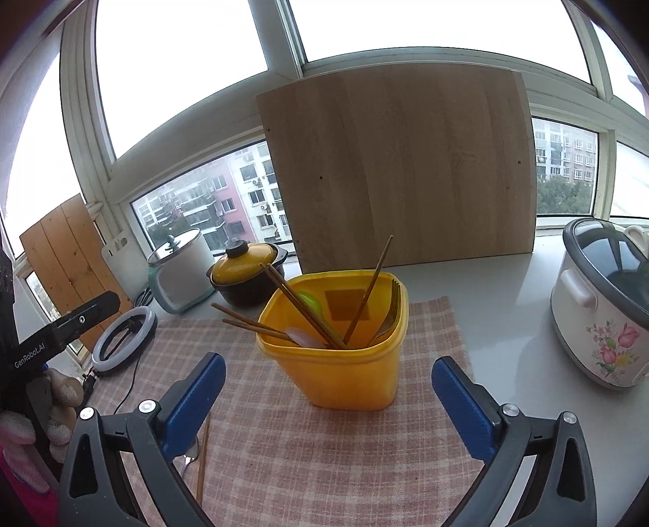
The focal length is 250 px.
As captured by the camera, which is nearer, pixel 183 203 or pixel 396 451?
pixel 396 451

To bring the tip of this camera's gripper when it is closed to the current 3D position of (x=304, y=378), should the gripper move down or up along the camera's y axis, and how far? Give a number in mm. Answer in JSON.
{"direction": "down", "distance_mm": 62}

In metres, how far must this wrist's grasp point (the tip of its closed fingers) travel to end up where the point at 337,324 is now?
0.201

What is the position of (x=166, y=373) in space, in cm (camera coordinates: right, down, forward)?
(-31.8, 18.3, 39.6)

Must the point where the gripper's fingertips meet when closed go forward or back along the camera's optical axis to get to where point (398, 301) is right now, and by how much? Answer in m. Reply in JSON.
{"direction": "forward", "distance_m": 0.103}

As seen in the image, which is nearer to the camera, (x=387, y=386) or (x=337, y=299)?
(x=387, y=386)

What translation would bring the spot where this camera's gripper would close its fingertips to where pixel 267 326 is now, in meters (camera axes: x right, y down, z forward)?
(-0.061, 0.008, 0.113)

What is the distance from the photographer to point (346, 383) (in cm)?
22.5

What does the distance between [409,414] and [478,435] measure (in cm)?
23.1

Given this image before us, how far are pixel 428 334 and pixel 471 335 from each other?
0.068 meters

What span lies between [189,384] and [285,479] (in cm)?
23.8

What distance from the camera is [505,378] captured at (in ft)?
0.824

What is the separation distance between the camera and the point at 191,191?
0.622m

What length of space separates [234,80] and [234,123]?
119 millimetres

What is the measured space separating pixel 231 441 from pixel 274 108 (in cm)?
56.6

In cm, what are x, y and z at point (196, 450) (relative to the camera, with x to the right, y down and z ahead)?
(-18.6, 24.1, 25.9)

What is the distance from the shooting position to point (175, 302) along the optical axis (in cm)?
52.9

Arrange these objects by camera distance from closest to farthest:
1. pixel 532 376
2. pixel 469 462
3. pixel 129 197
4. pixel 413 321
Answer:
pixel 469 462
pixel 532 376
pixel 413 321
pixel 129 197

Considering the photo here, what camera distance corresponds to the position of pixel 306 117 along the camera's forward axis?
39.2 cm

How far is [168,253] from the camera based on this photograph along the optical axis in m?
0.499

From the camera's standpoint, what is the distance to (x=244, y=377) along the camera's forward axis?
36.4 cm

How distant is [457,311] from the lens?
37.1 centimetres

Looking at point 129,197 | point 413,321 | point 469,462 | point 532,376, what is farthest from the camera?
point 129,197

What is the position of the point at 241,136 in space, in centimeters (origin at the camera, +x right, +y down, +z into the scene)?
(-19.0, -32.2, 46.1)

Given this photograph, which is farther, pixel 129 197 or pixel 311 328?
pixel 129 197

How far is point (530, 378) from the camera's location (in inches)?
9.16

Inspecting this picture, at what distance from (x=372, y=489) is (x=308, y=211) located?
47.6 cm
